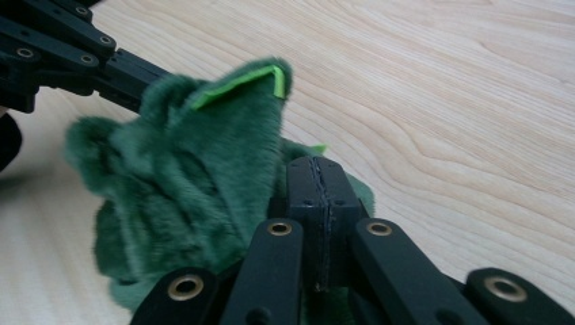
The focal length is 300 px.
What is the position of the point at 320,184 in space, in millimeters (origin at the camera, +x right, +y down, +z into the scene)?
(11, 7, 93)

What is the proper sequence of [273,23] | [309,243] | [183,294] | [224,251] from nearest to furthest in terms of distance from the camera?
[183,294] → [309,243] → [224,251] → [273,23]

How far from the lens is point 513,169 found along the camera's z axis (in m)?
0.157

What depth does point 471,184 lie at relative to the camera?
157mm

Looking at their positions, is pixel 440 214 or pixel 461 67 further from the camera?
pixel 461 67

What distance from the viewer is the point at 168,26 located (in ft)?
1.047

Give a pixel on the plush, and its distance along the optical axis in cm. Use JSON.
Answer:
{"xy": [183, 178], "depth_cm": 13.8}

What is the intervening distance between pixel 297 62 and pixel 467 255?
0.180 meters

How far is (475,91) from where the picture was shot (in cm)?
19.1

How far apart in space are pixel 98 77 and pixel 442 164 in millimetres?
188

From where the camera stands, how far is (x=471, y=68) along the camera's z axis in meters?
0.202

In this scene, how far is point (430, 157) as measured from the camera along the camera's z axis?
17.1cm

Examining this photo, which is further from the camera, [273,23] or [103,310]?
[273,23]

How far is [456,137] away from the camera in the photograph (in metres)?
0.175

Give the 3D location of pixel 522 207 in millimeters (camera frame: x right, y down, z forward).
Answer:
(117, 23, 146)

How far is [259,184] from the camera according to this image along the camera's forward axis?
0.345 ft

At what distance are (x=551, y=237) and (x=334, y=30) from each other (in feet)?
0.686

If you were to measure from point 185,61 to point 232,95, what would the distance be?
18.8 centimetres
